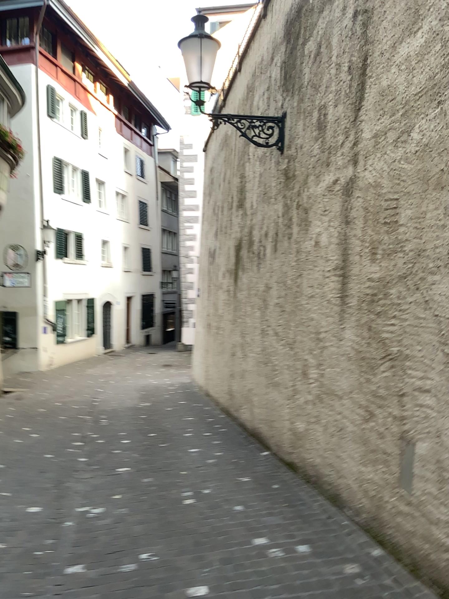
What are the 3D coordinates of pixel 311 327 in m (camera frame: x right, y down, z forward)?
(0.77, 0.30, 4.36)

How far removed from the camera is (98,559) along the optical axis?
3105mm

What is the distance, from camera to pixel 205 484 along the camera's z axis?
4.45m

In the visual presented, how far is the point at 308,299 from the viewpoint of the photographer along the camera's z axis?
4453 mm

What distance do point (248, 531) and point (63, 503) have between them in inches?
66.5

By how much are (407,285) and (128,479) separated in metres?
3.27

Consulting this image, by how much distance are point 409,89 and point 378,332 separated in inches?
56.1

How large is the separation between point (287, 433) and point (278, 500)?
1.02 m

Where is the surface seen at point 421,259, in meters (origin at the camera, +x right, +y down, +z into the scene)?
(1.06, -0.18, 2.67)

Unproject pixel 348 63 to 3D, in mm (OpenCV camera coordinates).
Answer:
(949, -1745, 3785)

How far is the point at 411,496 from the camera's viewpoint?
2670 mm

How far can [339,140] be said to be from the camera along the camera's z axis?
3.91 metres

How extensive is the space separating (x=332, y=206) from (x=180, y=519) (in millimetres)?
2661

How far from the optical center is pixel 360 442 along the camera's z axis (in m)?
3.29

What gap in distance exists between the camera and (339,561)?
2.90 m

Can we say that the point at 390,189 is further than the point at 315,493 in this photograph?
No

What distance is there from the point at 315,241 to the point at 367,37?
160 centimetres

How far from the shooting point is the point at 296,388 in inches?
185

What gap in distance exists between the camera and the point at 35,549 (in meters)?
3.29
